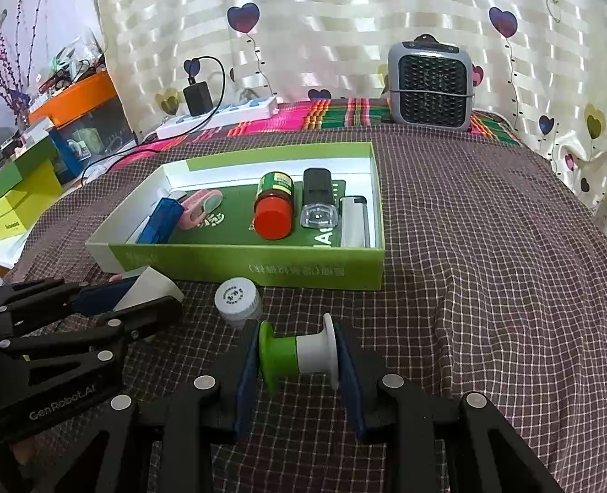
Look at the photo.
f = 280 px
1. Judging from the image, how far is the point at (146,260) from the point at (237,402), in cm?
Approximately 15.7 centimeters.
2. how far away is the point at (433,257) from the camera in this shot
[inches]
Approximately 7.0 inches.
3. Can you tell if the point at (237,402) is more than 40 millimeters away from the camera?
yes
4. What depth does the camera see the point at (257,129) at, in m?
It's about 0.426 meters away.
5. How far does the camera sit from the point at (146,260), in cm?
Close to 18.7 centimeters.
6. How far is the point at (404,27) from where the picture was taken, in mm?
That's 361 millimeters.
